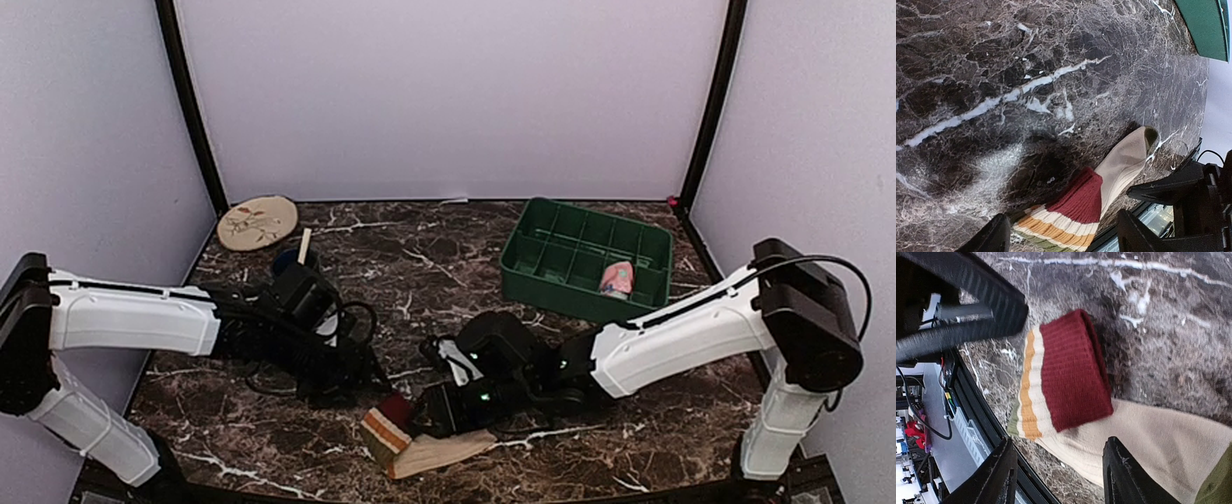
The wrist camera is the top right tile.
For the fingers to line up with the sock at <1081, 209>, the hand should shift 1.5 cm to the right.
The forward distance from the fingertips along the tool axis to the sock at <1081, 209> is 3.0 cm.
